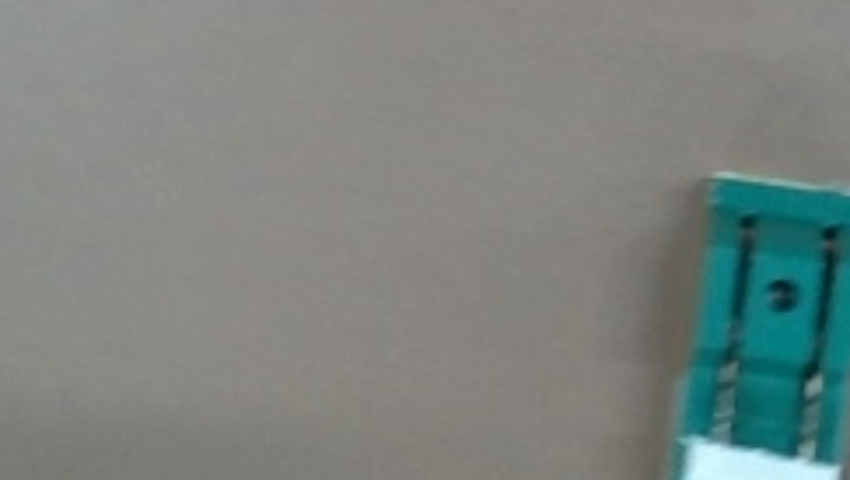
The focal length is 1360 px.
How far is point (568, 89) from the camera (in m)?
0.411
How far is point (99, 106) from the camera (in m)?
0.432
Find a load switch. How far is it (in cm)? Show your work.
Pixel: (771, 394)
Opposite edges: (681, 389), (847, 415)
Apparent size = √((847 - 681)² + (415 - 389)²) = 168 px
Actual size ≈ 4.4 cm
Depth = focal length × actual size / apparent size = 1360 × 4.4 / 168 = 35.6 cm
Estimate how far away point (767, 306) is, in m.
0.354
